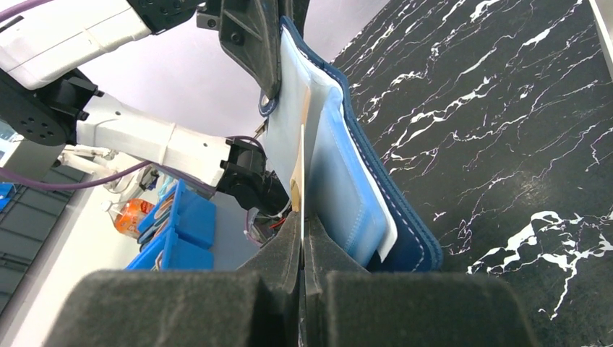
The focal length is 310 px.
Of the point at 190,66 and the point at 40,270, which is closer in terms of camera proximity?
the point at 190,66

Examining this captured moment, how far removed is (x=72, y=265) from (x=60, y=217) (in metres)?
0.393

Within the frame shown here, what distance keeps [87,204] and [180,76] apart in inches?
86.75

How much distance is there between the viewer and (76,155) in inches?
50.28

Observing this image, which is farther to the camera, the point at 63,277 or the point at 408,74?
the point at 63,277

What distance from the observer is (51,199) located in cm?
221.5

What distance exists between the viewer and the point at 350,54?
68.3cm

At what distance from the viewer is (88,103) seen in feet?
1.329

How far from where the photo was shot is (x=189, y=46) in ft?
2.193

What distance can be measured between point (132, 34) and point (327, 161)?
0.956ft

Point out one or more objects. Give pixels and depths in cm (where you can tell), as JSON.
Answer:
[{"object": "card", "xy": [302, 173]}, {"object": "blue pockets", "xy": [345, 183], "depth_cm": 11.7}]

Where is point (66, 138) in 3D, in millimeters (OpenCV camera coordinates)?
(-308, -49, 396)

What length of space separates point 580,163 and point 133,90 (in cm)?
78.7

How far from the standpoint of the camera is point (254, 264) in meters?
0.083

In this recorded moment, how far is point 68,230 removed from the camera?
7.096ft

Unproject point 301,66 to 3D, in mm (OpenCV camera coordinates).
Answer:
(-3, -52, 148)

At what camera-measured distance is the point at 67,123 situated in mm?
391

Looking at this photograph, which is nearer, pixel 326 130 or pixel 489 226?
pixel 326 130
